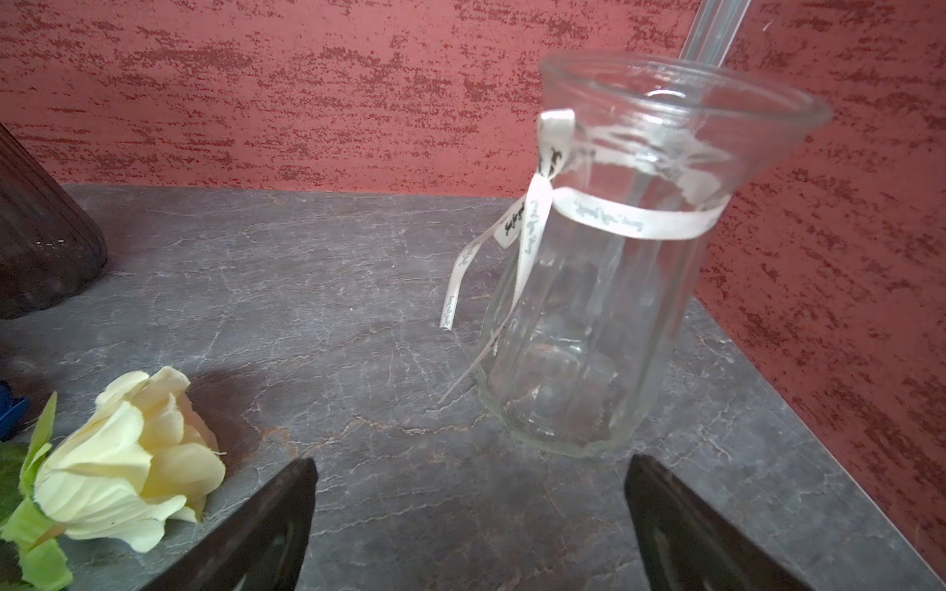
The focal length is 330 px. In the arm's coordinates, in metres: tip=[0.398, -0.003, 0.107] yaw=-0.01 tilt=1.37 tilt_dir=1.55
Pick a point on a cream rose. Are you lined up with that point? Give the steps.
Cream rose: at (127, 455)
Where the gripper would land if lowered vertically: (457, 579)
Error right in the image ≈ -0.131 m
Error up in the image ≈ 0.020 m
Image right, in the arm's axes = (cos(yaw), sin(yaw)) = (cos(-0.01), sin(-0.01)) = (1.000, -0.010)
Image up, in the arm's axes = (-sin(yaw), cos(yaw)) = (0.010, 1.000)
Move = error right · image right + error up · image up = -0.131 · (1.000, -0.010) + 0.020 · (0.010, 1.000) = (-0.131, 0.021) m
Goal = tip + move = (0.398, -0.003) + (-0.131, 0.021) = (0.267, 0.018) m
Length of the move = √((-0.131)² + 0.021²) = 0.133 m
Lined up (within 0.02 m)? 0.133 ≥ 0.02, so no
